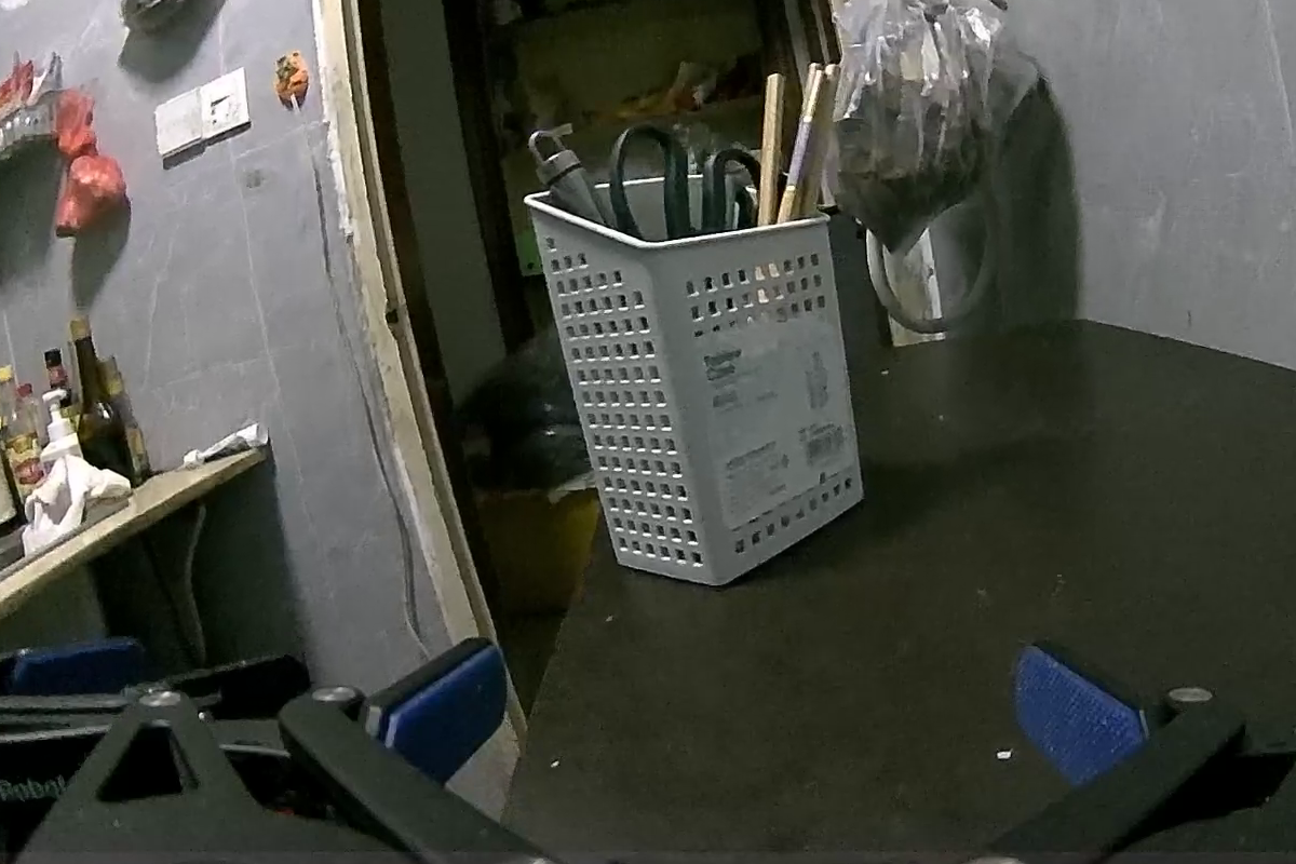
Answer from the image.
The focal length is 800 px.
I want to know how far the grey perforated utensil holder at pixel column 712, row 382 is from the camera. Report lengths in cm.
Approximately 31.2 cm.
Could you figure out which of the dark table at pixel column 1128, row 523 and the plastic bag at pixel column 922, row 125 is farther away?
The plastic bag.
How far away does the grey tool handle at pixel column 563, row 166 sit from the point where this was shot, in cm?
The depth is 32.1 cm.
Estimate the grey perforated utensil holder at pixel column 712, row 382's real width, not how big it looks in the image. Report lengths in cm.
12.5 cm
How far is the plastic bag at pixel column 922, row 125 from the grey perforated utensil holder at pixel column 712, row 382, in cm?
Roughly 51.5 cm in a straight line.
